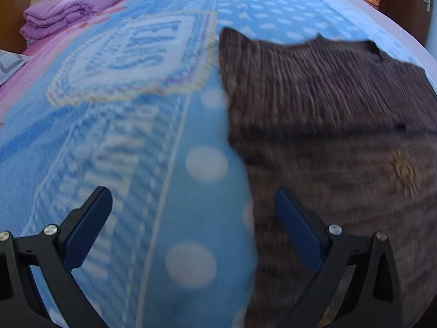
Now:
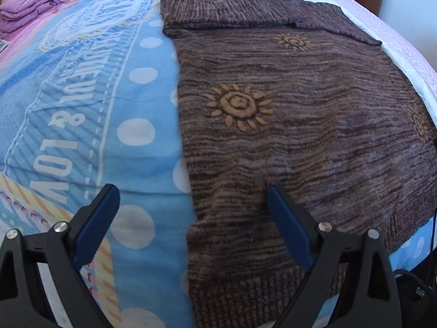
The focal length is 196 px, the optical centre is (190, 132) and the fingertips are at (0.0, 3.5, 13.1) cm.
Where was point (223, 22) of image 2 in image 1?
[326, 125]
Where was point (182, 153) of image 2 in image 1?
out of view
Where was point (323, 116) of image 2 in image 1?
out of view
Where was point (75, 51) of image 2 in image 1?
[85, 131]
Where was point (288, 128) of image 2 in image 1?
out of view
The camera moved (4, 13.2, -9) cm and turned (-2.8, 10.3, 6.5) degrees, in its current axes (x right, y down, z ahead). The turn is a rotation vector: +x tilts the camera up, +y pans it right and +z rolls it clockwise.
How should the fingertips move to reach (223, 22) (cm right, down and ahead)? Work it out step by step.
Same point in image 1: (326, 125)
Lens distortion: too large to triangulate
Depth ≈ 24.4 cm
Right of the camera ≈ 4.7 cm
Down from the camera ≈ -15.6 cm
Offset = (right, down, depth) - fingertips = (4.7, -15.6, 24.4) - (0.0, 3.5, 13.1) = (4.7, -19.1, 11.3) cm
Between the fingers? no
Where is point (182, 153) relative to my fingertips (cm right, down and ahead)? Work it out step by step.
Same point in image 1: out of view, so can't triangulate
Depth ≈ 13.7 cm
Right of the camera = (x - centre x) · depth / focal length = (182 - 190) · 13.7 / 196 = -0.6 cm
Down from the camera = (y - centre y) · depth / focal length = (153 - 132) · 13.7 / 196 = 1.5 cm
Offset = (right, down, depth) - fingertips = (-0.6, 1.5, 13.7) - (0.0, 3.5, 13.1) = (-0.6, -2.0, 0.6) cm
Between the fingers? maybe
